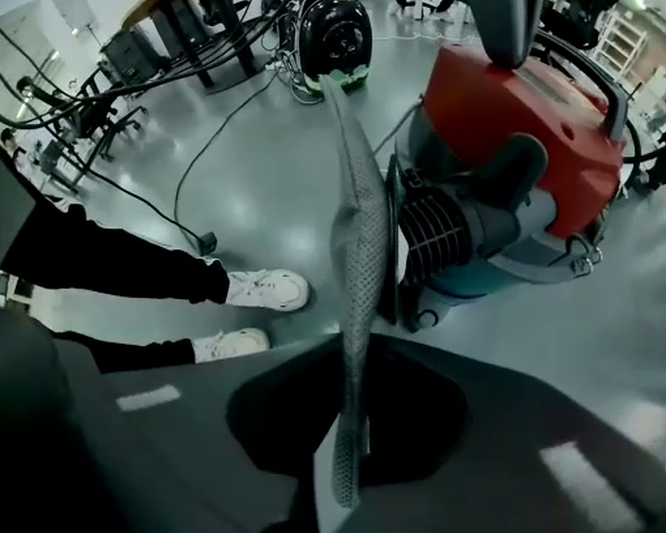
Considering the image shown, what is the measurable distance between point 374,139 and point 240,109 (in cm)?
73.1

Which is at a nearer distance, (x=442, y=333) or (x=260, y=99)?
(x=442, y=333)

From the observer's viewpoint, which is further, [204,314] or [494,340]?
[204,314]

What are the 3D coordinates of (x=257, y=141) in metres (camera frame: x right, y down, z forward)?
(-0.323, -0.498, 0.698)

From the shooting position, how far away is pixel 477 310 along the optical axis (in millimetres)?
446

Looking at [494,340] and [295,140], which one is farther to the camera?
[295,140]

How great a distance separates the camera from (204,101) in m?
0.887

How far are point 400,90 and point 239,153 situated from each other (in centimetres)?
77.6

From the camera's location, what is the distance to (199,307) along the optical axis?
58.4 centimetres

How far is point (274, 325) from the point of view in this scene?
0.528 metres

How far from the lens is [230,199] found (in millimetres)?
648

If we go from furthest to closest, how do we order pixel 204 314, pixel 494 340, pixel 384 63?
pixel 384 63, pixel 204 314, pixel 494 340

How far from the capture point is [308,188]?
0.603 m

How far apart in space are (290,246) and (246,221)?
18.7cm

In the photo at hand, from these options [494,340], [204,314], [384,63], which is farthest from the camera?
[384,63]

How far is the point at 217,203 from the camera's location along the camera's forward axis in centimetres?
65.5

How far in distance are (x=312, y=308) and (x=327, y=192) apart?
1.145 ft

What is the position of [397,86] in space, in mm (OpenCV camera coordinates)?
(284, -844, 670)

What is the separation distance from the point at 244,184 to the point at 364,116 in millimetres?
541

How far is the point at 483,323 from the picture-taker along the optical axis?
43.6 cm

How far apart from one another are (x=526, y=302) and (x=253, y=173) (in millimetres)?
994

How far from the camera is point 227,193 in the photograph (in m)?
0.655

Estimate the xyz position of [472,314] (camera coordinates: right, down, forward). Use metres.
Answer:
(0.363, 0.138, 0.447)
